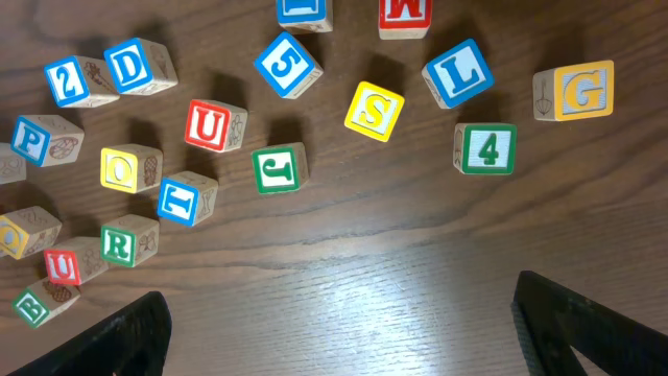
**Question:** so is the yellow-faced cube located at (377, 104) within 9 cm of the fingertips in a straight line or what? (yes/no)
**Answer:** No

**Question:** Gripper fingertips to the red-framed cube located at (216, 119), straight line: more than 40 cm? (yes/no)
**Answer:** No

